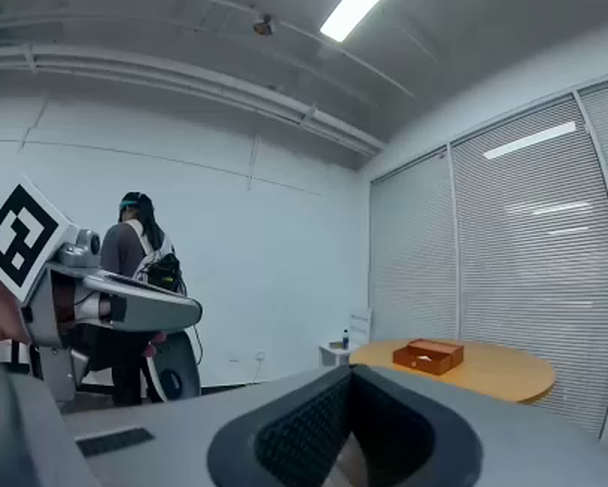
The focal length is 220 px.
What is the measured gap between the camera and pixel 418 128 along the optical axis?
204.9 cm

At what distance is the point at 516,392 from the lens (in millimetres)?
432

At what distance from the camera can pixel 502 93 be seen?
118.4cm

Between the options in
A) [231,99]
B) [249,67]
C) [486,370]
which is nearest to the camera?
[486,370]

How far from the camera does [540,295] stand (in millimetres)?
862

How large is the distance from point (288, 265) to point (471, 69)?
8.950 ft

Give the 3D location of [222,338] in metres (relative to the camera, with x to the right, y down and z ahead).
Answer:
(-0.802, 0.886, 2.065)

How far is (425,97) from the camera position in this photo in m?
1.984

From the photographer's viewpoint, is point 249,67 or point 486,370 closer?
point 486,370

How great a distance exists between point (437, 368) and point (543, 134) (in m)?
1.690

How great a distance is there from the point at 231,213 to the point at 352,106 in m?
2.221

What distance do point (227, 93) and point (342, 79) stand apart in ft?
4.556

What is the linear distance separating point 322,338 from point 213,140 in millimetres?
2446

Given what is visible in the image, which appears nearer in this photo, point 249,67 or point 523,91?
point 523,91

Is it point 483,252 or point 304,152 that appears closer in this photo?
point 483,252

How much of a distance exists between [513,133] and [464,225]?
82.9 centimetres

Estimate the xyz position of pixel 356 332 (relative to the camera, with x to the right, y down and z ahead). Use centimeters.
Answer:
(57.6, 102.8, 239.9)

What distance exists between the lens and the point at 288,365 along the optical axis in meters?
2.231

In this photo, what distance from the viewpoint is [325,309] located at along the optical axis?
2488mm

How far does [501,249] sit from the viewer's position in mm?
1154

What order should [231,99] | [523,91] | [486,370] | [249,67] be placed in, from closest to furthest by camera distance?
1. [486,370]
2. [523,91]
3. [231,99]
4. [249,67]

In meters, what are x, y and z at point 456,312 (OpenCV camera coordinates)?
(1.132, 0.521, 1.385)

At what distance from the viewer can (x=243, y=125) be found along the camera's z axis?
246.0 centimetres
